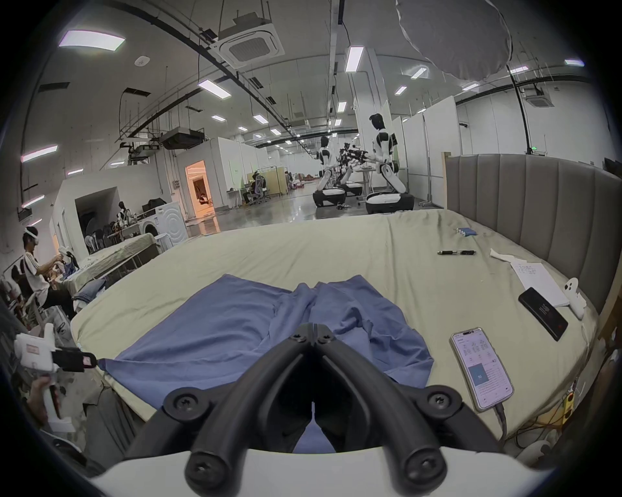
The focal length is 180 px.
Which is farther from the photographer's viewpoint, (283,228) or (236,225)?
(236,225)

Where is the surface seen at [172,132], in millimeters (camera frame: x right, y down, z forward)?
(-4823, -4065, 4347)

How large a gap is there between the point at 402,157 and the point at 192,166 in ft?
26.035

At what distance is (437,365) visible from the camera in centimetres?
20.0

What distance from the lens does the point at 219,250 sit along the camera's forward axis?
2.789 feet

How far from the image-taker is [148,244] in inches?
62.87

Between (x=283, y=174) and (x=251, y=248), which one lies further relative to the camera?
(x=283, y=174)

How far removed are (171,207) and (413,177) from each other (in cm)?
467.6

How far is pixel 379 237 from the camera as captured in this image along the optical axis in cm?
71.2

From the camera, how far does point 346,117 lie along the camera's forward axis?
6.888 metres

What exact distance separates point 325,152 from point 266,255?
355.4cm

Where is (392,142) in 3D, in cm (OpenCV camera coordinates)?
(110.9, -145.8, 209.2)

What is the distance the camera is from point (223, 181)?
657.1cm

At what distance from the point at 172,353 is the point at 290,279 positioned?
35.5 centimetres

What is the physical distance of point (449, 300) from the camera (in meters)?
0.318

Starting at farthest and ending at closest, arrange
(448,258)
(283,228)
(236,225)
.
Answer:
(236,225)
(283,228)
(448,258)

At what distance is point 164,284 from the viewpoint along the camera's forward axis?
57.1 centimetres

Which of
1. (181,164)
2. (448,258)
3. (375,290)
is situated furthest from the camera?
(181,164)

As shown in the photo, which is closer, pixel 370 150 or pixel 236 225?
pixel 236 225

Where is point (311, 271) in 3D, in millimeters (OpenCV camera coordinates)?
(1, 67, 535)

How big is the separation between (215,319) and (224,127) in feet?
32.987

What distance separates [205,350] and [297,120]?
9.560 meters

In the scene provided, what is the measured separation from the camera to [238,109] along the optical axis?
6693 mm
